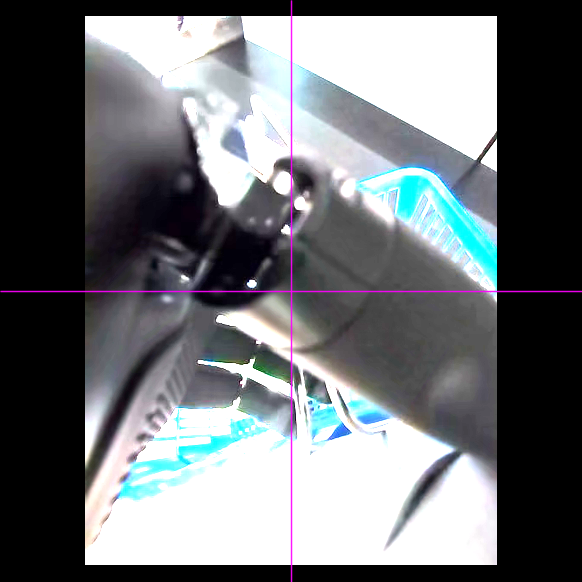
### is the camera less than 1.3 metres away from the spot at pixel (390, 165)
yes

